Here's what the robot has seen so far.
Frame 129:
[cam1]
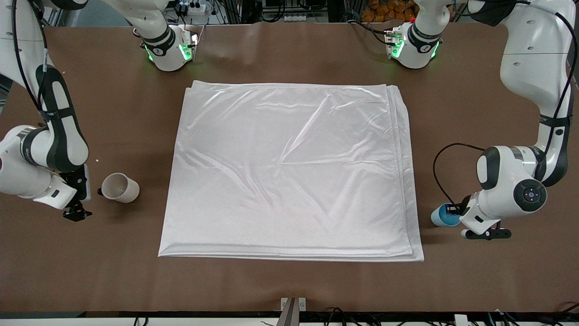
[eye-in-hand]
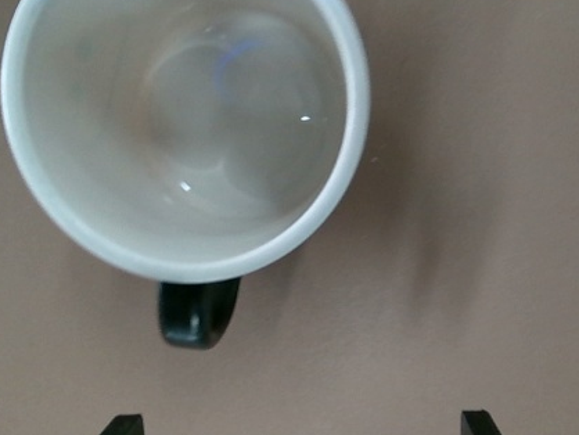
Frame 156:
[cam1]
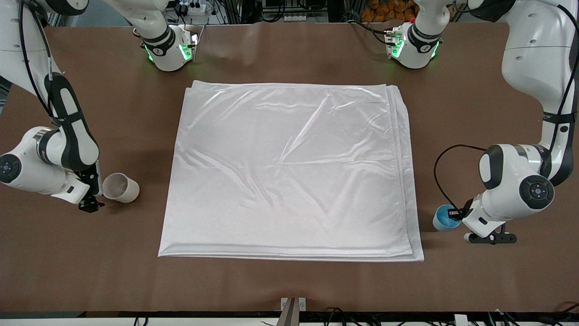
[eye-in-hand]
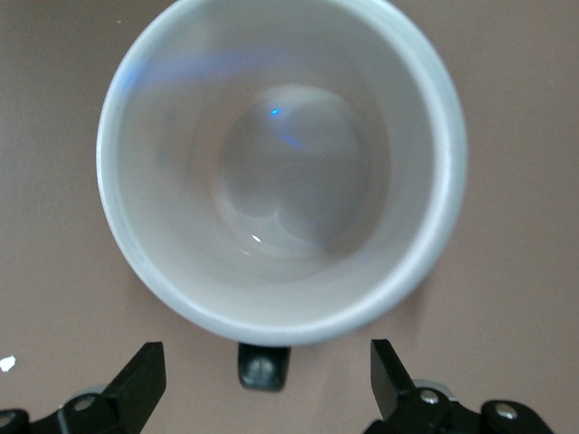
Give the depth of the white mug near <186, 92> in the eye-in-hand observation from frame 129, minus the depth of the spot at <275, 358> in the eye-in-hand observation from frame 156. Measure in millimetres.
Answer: 60
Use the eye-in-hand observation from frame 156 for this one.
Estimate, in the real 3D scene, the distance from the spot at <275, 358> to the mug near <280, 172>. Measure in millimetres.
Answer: 86
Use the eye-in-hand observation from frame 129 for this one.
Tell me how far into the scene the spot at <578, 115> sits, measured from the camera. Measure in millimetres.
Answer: 204
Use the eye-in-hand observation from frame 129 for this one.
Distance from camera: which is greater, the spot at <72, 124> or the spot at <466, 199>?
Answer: spot at <466, 199>
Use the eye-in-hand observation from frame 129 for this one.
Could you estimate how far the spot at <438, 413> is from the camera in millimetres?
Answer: 224
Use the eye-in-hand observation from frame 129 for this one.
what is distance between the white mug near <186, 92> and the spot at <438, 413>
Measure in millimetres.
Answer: 170
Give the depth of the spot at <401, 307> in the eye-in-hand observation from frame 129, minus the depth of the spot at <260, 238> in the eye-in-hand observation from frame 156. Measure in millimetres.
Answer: 52
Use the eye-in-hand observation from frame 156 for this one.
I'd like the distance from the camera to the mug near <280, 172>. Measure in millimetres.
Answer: 167
